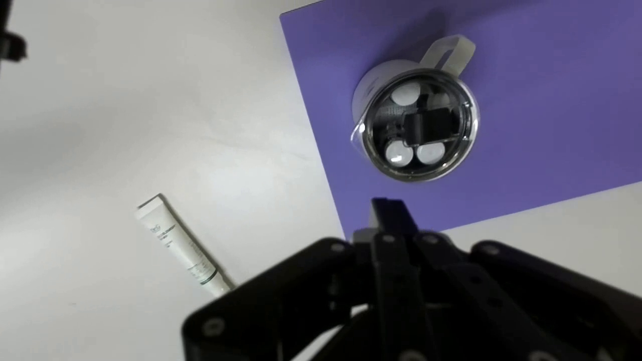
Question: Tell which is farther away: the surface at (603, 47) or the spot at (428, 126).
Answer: The surface at (603, 47)

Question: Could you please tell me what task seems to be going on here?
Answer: Possibly picking up or moving tabletop objects.

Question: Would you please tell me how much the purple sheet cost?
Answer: I'm sorry, but I can't tell its price from the photo.

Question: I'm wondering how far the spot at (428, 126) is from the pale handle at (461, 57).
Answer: 55 millimetres

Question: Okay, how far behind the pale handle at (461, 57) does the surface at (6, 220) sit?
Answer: 139 millimetres

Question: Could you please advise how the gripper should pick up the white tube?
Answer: Grip it gently across its narrow width so the contents aren't squeezed out.

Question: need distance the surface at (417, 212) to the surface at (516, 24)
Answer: 203 millimetres

